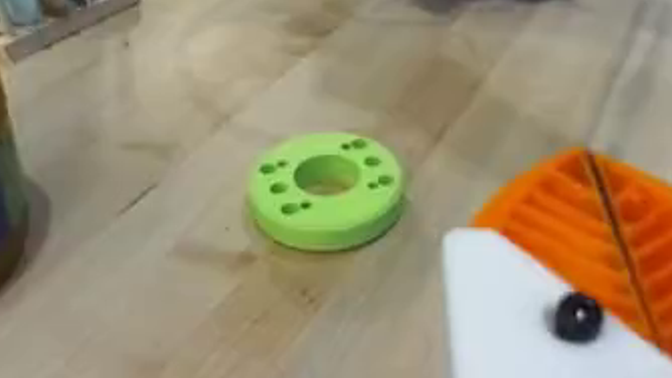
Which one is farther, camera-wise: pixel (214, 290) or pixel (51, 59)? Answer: pixel (51, 59)
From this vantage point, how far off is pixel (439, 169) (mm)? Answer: 451
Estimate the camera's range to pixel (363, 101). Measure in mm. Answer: 512
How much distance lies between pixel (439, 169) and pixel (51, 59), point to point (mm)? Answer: 316
